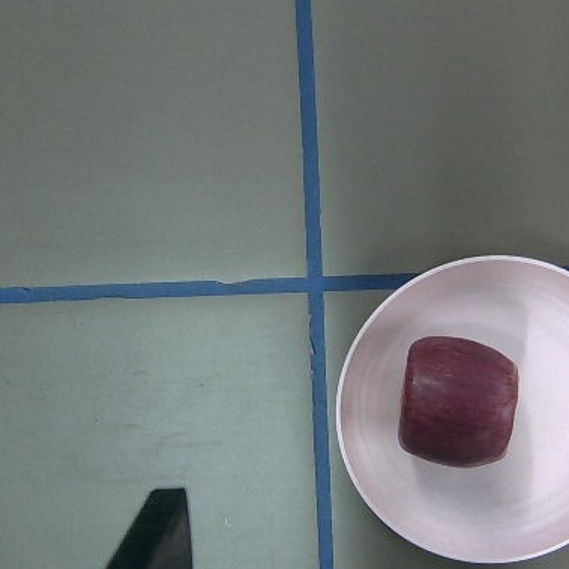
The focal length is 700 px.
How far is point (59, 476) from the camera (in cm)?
48.1
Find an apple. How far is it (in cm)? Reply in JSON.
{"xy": [457, 403], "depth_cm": 38.4}
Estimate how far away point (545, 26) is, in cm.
43.2
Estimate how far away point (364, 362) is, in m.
0.45
